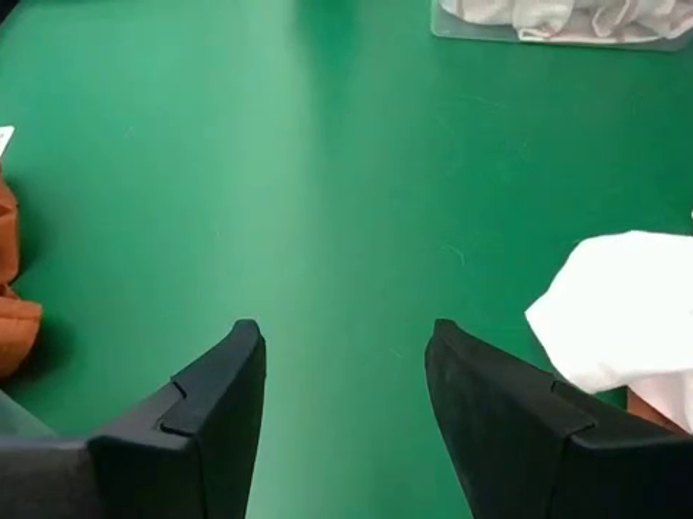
<question>In this photo, is the gripper on the left or the right side of the white towel @ [657, 325]?</question>
<answer>left</answer>
<question>Would the fingertips end up beyond the white towel @ [657, 325] if the gripper moved forward exactly 10cm?</question>
<answer>yes</answer>
